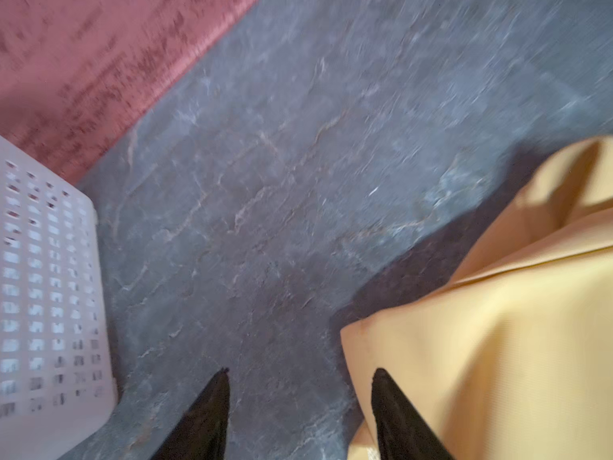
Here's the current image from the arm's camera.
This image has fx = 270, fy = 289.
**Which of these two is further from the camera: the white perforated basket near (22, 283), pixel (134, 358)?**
pixel (134, 358)

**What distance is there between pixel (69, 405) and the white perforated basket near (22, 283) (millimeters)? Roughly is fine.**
roughly 77mm

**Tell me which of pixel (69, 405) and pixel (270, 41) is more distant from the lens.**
pixel (270, 41)

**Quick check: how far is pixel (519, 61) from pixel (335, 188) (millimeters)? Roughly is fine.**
roughly 124mm

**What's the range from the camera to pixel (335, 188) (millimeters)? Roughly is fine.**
roughly 181mm

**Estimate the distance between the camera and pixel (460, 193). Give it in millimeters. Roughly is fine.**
roughly 153mm

